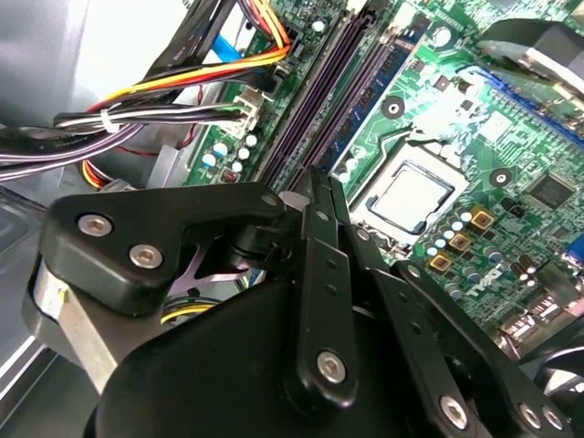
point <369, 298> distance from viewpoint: 97 millimeters
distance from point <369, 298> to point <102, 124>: 125 millimeters
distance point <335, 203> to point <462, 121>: 97 millimeters
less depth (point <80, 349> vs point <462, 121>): point <80, 349>
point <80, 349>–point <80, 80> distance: 196 millimeters
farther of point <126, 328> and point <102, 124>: point <102, 124>
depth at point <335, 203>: 144 millimeters
